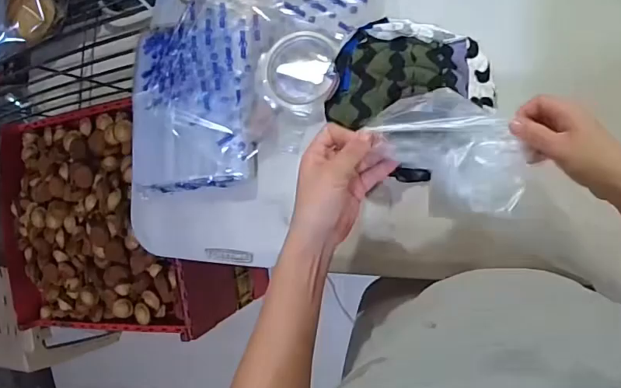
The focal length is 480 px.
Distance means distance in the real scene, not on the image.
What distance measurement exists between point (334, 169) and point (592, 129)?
0.221 metres

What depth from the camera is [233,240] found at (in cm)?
55.9

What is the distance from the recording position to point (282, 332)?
388 mm

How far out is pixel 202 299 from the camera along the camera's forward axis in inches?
34.48

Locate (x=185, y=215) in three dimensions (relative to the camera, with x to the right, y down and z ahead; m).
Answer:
(-0.153, 0.025, 0.567)

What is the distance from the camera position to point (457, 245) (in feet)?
1.616

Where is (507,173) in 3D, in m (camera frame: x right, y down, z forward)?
(0.167, -0.018, 0.383)

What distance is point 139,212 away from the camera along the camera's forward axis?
22.94 inches

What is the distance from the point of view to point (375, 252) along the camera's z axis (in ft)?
1.712

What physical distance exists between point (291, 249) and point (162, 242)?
0.787ft

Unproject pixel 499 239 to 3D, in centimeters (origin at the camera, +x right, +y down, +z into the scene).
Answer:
(19.5, 4.7, 46.7)

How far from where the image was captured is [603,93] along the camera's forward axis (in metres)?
0.463

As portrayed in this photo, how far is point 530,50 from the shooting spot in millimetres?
488

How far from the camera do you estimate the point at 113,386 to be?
1466 mm
